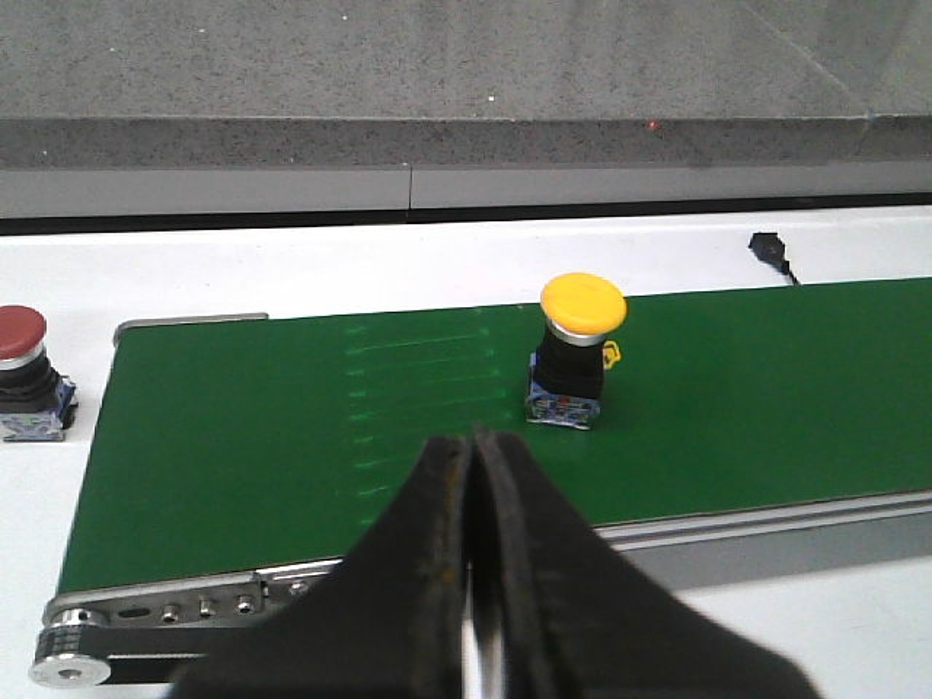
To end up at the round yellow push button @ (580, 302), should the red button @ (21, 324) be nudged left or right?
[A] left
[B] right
[B]
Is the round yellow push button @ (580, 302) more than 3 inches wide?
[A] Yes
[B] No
[B]
